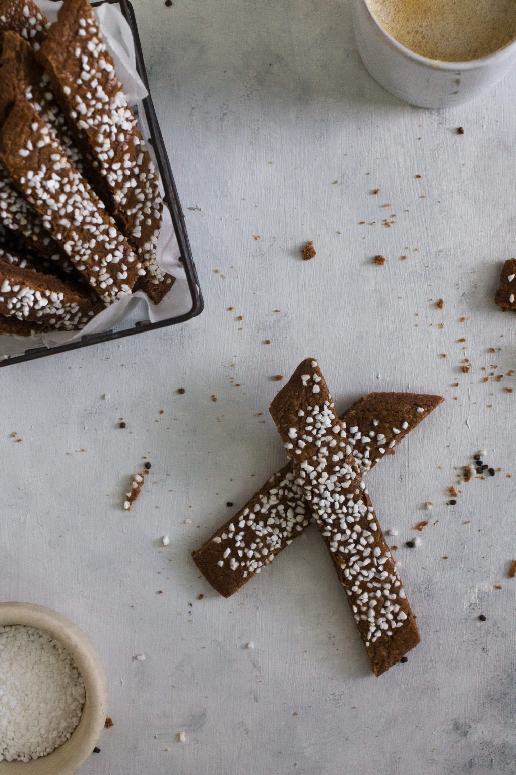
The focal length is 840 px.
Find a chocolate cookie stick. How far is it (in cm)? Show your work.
Pixel: (344, 514)
Edge pixels: (293, 375), (397, 661)
Apparent size = sqrt((397 - 293)^2 + (661 - 375)^2) = 304 px
Real size ≈ 11.0 cm
Distance = focal length * real size / apparent size = 840 * 11.0 / 304 = 30.4 cm
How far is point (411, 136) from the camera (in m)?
0.309
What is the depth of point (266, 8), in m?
0.307
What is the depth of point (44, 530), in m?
0.316
